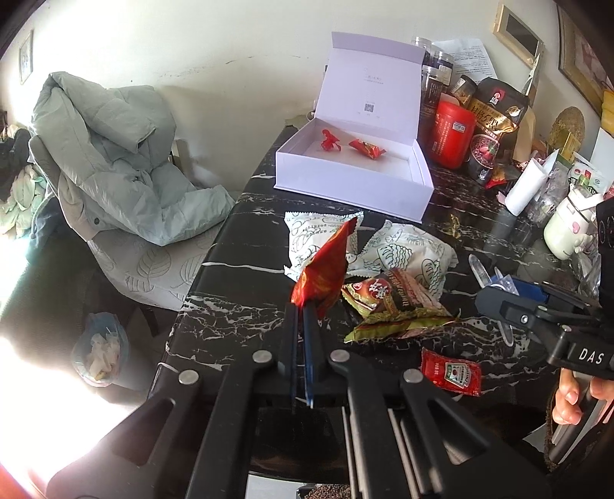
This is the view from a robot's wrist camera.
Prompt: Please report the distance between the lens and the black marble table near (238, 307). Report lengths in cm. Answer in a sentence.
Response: In camera coordinates, the black marble table near (238, 307) has a depth of 21.0 centimetres.

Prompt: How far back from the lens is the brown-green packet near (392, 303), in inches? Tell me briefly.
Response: The brown-green packet near (392, 303) sits 6.2 inches from the camera.

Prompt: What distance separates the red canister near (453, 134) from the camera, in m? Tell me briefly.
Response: The red canister near (453, 134) sits 0.406 metres from the camera.

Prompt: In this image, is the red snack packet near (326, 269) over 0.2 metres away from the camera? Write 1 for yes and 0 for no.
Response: 0

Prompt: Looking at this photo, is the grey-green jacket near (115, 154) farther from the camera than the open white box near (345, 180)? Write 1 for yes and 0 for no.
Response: 1

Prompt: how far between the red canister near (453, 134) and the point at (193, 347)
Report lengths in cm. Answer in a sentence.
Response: The point at (193, 347) lies at a distance from the red canister near (453, 134) of about 60.1 centimetres.

